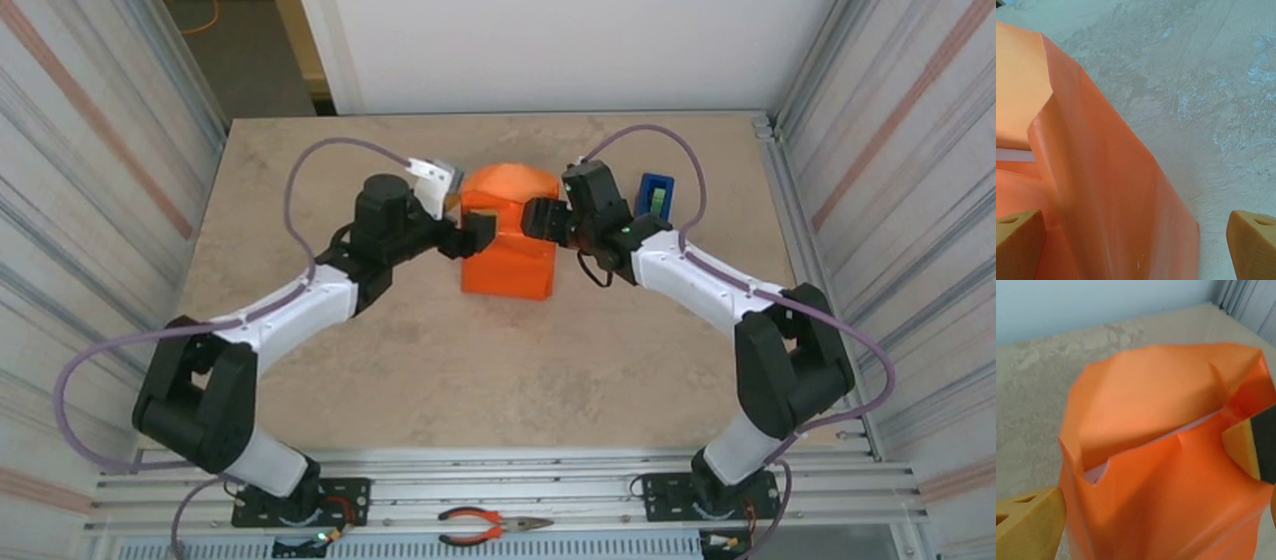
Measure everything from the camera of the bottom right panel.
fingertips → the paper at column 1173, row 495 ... 4 centimetres
